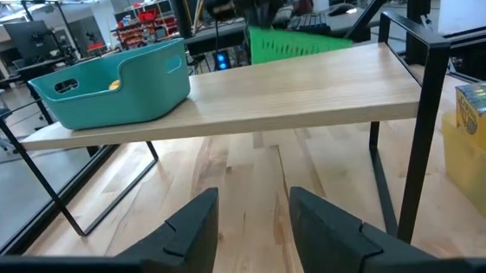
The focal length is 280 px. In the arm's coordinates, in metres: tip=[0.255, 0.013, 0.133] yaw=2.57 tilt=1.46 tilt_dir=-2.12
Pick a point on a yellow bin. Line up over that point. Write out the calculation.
Yellow bin: at (475, 171)
Going straight down, the gripper lands: below the image
Gap right in the image ≈ 0.194 m
Gap up in the image ≈ 0.131 m
Image right, in the arm's axes = (cos(yaw), sin(yaw)) = (cos(2.57), sin(2.57)) = (-0.841, 0.541)
Image up, in the arm's axes = (-sin(yaw), cos(yaw)) = (-0.541, -0.841)
Move = gap right × image right + gap up × image up = 0.194 × (-0.841, 0.541) + 0.131 × (-0.541, -0.841) = (-0.234, -0.005) m
Target = tip + move = (0.255, 0.013) + (-0.234, -0.005) = (0.021, 0.008) m
Length of the move = √((-0.234)² + (-0.005)²) = 0.234 m
Already lined up (within 0.02 m)? 0.234 ≥ 0.02, so no
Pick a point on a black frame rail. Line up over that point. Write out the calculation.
Black frame rail: at (438, 45)
Going straight down, the gripper lands: below the image
Gap right in the image ≈ 0.116 m
Gap up in the image ≈ 0.077 m
Image right, in the arm's axes = (cos(yaw), sin(yaw)) = (cos(2.57), sin(2.57)) = (-0.841, 0.541)
Image up, in the arm's axes = (-sin(yaw), cos(yaw)) = (-0.541, -0.841)
Move = gap right × image right + gap up × image up = 0.116 × (-0.841, 0.541) + 0.077 × (-0.541, -0.841) = (-0.139, -0.002) m
Target = tip + move = (0.255, 0.013) + (-0.139, -0.002) = (0.116, 0.011) m
Length of the move = √((-0.139)² + (-0.002)²) = 0.139 m
Already lined up (within 0.02 m)? 0.139 ≥ 0.02, so no
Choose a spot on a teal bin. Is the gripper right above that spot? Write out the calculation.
Teal bin: at (87, 106)
Going straight down, the gripper lands: below the image
Gap right in the image ≈ -0.152 m
Gap up in the image ≈ 0.175 m
Image right, in the arm's axes = (cos(yaw), sin(yaw)) = (cos(2.57), sin(2.57)) = (-0.841, 0.541)
Image up, in the arm's axes = (-sin(yaw), cos(yaw)) = (-0.541, -0.841)
Move = gap right × image right + gap up × image up = -0.152 × (-0.841, 0.541) + 0.175 × (-0.541, -0.841) = (0.033, -0.229) m
Target = tip + move = (0.255, 0.013) + (0.033, -0.229) = (0.288, -0.216) m
Length of the move = √(0.033² + (-0.229)²) = 0.231 m
Lined up (within 0.02 m)? 0.231 ≥ 0.02, so no
